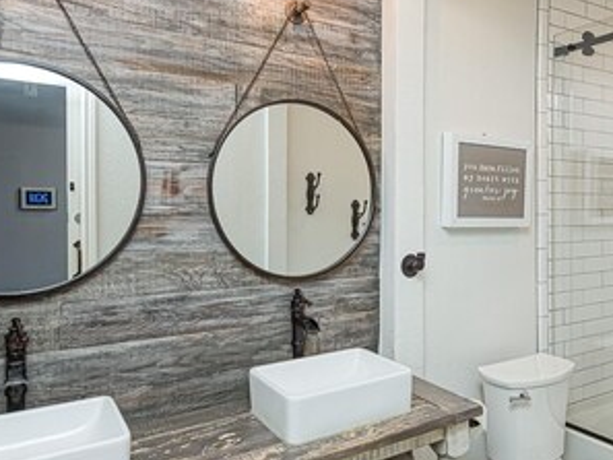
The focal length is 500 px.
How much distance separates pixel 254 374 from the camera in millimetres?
1419

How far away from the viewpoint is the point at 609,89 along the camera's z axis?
2260 millimetres

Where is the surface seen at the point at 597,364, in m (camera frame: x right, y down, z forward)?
(1.41, 0.64, 2.27)

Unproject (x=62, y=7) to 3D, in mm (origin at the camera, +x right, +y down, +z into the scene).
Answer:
(-619, -586, 1369)

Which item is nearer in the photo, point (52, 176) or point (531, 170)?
point (52, 176)

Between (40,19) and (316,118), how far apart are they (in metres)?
0.81

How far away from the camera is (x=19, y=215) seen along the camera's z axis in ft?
4.45

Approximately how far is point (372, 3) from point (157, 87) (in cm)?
86

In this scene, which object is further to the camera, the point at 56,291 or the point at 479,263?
the point at 479,263

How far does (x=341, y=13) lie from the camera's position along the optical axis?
68.4 inches

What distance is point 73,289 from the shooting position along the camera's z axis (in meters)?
1.41

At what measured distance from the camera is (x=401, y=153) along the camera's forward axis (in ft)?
5.81

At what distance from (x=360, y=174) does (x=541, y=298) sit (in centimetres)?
110

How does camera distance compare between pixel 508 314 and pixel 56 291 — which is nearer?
pixel 56 291

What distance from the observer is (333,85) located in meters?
1.73

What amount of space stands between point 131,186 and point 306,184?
55cm

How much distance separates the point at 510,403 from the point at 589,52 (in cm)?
165

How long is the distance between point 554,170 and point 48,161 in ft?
6.54

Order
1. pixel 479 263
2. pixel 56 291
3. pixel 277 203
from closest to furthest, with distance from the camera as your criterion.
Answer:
pixel 56 291, pixel 277 203, pixel 479 263

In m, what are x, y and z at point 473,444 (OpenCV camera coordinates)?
(0.70, 0.87, 2.00)

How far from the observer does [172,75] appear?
1.49m

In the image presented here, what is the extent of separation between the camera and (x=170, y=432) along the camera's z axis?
1362mm

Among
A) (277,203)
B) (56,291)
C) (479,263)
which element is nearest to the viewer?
(56,291)
